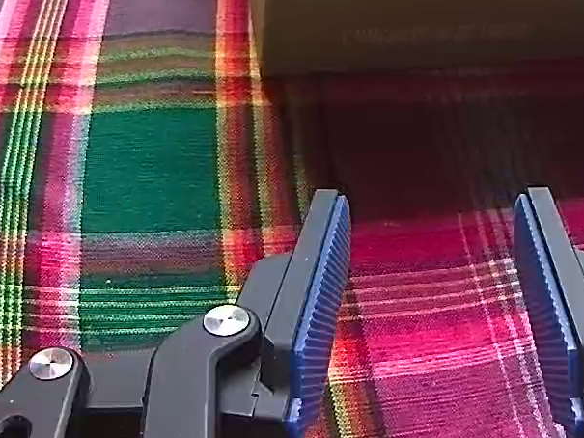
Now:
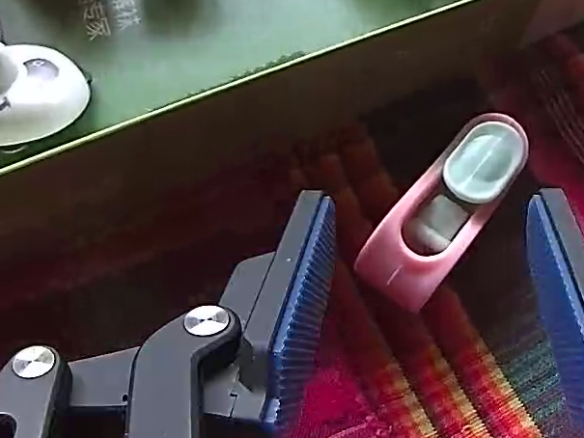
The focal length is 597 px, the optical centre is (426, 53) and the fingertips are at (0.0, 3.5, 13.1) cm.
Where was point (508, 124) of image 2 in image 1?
out of view
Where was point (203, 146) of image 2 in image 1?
[577, 29]
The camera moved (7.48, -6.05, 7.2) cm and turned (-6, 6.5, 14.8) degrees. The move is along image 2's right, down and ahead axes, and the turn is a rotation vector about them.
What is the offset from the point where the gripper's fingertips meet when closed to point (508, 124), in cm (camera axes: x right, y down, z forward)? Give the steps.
In image 1: out of view, so can't triangulate
Estimated depth ~ 14.0 cm
Right of the camera = (x - centre x) * depth / focal length = (508 - 426) * 14.0 / 597 = 1.9 cm
Down from the camera = (y - centre y) * depth / focal length = (124 - 53) * 14.0 / 597 = 1.7 cm
From the fingertips = (right, down, depth) - fingertips = (1.9, 1.7, 14.0) - (0.0, 3.5, 13.1) = (1.9, -1.8, 0.9) cm
Between the fingers? maybe
